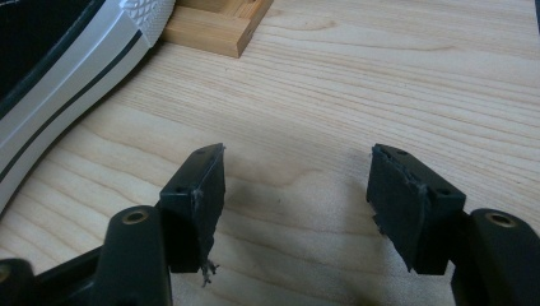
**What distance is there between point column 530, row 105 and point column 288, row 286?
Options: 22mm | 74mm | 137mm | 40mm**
137mm

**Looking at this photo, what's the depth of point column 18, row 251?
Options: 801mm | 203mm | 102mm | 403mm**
102mm

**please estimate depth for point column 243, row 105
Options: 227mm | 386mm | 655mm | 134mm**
134mm

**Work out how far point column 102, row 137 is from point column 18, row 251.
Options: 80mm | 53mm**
53mm

